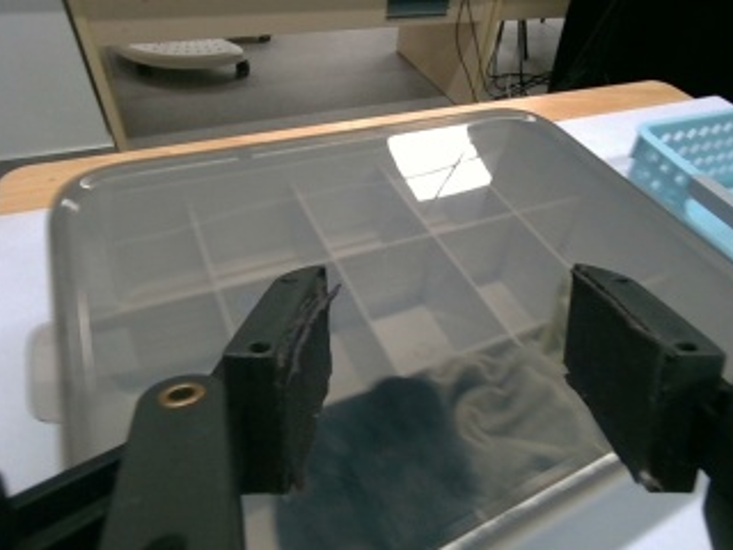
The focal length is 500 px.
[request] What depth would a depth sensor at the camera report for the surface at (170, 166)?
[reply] 282 mm.
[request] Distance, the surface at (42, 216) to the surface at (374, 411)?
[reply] 298 mm.
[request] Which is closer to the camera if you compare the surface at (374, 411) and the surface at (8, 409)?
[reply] The surface at (374, 411).
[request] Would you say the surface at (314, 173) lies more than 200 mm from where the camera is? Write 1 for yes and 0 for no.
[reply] 1
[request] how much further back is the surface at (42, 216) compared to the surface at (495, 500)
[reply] 189 mm.
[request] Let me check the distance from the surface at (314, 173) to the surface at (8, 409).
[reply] 206 mm.
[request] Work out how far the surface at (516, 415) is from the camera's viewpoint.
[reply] 197 mm.
